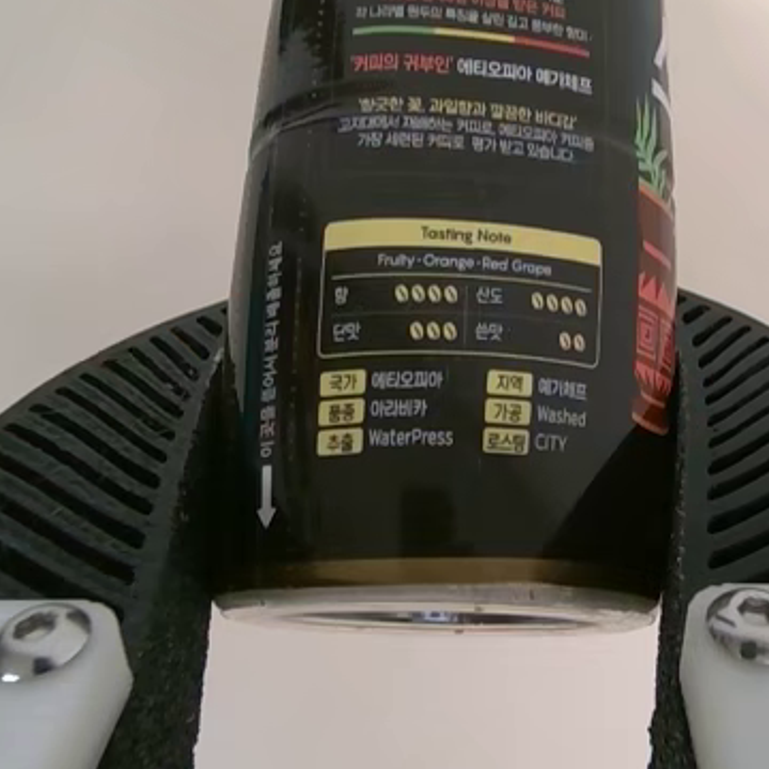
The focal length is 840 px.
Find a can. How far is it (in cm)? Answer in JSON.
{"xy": [449, 359], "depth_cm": 8.9}
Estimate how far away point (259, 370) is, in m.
0.09
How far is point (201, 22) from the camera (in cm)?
27.5
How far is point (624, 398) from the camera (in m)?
0.10
